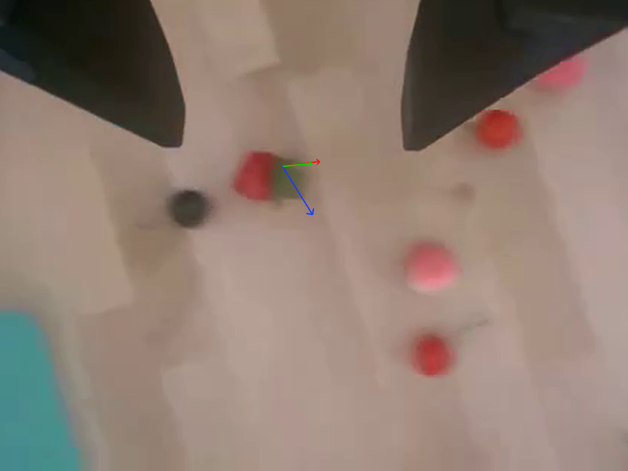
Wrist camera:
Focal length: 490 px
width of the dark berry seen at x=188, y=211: 2.7 centimeters
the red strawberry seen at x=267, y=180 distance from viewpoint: 30.2 centimeters
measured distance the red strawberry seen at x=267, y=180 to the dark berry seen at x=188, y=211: 5.5 centimeters
